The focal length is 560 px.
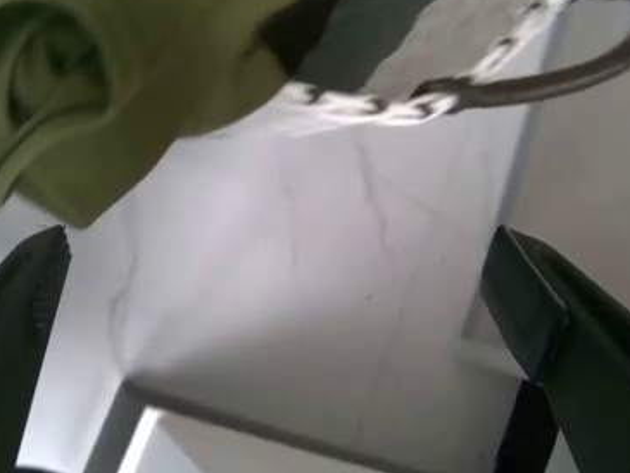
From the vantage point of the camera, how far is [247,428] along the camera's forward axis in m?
0.784

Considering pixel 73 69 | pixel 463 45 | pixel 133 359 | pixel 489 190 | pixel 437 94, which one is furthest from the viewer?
pixel 489 190

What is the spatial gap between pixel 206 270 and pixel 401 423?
460 millimetres

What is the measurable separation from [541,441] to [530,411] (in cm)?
5.4

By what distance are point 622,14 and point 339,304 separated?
68.5 centimetres

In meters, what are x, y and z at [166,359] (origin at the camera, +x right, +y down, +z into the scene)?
(-0.195, 0.160, 0.704)

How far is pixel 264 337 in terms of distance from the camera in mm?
789

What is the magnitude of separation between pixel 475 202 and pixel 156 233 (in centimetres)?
57.3

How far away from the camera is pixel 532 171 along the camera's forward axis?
103.0cm

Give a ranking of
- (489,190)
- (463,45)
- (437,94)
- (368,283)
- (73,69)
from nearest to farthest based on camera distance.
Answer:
(73,69), (437,94), (463,45), (368,283), (489,190)

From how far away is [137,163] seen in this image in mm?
211

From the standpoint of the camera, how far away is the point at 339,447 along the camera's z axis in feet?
2.909

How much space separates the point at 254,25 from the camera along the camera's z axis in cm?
20.8

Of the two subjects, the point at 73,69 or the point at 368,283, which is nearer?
the point at 73,69

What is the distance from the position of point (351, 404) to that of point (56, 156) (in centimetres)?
77.0

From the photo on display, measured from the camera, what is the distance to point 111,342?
0.660 metres

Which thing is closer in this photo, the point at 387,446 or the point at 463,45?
the point at 463,45

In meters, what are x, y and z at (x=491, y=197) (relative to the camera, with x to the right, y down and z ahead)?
(0.298, -0.066, 1.030)

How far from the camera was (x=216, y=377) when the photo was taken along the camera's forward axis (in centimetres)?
74.9

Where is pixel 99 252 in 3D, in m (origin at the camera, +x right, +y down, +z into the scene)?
(-0.260, 0.019, 0.642)

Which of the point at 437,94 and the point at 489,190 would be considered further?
the point at 489,190

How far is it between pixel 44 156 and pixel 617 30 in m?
1.059

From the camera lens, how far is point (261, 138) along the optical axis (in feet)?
2.479
